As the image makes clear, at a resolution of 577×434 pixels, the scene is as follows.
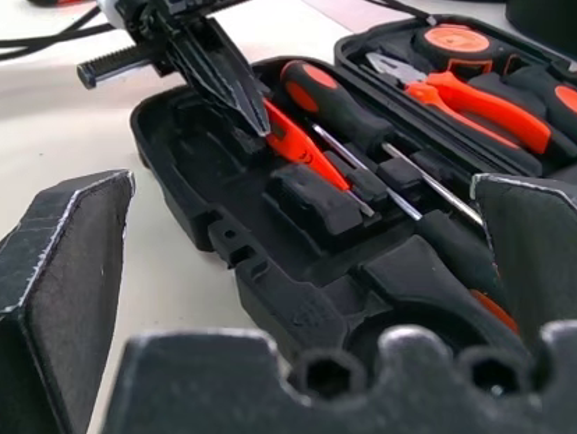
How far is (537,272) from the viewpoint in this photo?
8.3cm

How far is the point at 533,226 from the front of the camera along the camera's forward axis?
8.4 cm

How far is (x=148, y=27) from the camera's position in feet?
0.933

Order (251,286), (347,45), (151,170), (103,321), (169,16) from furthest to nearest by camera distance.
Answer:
(347,45)
(151,170)
(169,16)
(251,286)
(103,321)

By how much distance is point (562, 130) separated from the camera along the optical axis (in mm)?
323

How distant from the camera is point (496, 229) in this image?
0.097 meters

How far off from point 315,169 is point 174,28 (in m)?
0.104

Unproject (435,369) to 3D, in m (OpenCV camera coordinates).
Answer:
(0.013, 0.013, 0.050)

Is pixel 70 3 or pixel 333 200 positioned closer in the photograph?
pixel 333 200

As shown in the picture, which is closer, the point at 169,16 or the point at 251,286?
the point at 251,286

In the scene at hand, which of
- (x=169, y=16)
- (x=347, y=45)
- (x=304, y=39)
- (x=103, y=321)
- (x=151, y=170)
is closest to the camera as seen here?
(x=103, y=321)

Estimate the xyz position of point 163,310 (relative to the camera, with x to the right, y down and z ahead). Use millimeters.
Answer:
(-55, 41, 243)

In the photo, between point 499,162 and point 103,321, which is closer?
point 103,321

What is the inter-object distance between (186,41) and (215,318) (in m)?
0.144

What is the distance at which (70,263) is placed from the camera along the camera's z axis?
0.070 meters

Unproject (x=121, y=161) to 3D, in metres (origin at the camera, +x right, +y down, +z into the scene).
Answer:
(-0.097, -0.033, 0.315)

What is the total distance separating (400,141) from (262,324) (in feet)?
0.463

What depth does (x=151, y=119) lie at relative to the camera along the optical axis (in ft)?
1.014

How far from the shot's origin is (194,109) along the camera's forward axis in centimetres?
32.3

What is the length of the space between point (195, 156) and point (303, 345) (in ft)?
0.461

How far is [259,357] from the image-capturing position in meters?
0.050

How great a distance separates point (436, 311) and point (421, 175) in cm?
8.6

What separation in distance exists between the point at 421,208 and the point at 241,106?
4.14 inches
